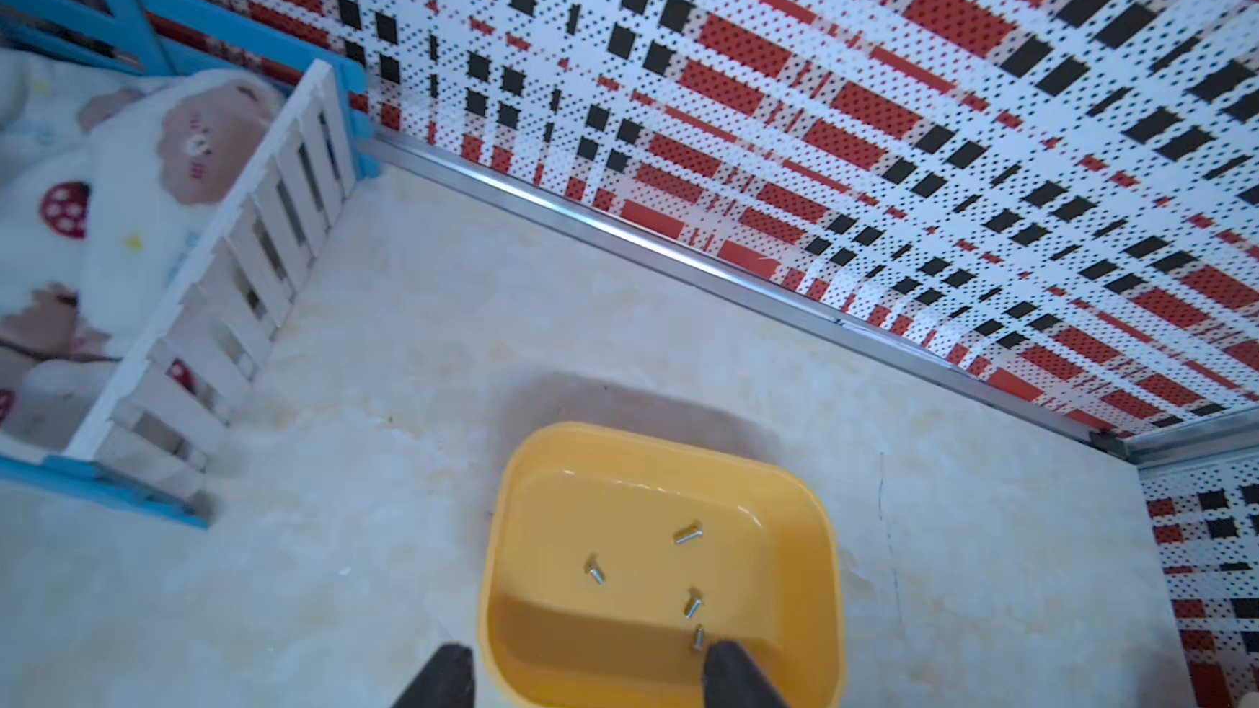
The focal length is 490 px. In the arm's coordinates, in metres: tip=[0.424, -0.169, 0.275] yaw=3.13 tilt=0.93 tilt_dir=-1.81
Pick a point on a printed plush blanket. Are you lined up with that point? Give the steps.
Printed plush blanket: at (59, 173)
Going straight down, the gripper lands at: (470, 643)
Error right in the image ≈ -0.263 m
Error up in the image ≈ 0.236 m
Image right, in the arm's axes = (cos(yaw), sin(yaw)) = (cos(3.13), sin(3.13)) = (-1.000, 0.012)
Image up, in the arm's axes = (-sin(yaw), cos(yaw)) = (-0.012, -1.000)
Move = error right × image right + error up × image up = -0.263 × (-1.000, 0.012) + 0.236 × (-0.012, -1.000) = (0.260, -0.239) m
Goal = tip + move = (0.424, -0.169) + (0.260, -0.239) = (0.684, -0.408) m
Distance to move = √(0.260² + (-0.239)²) = 0.353 m
Lined up (within 0.02 m)? 0.353 ≥ 0.02, so no
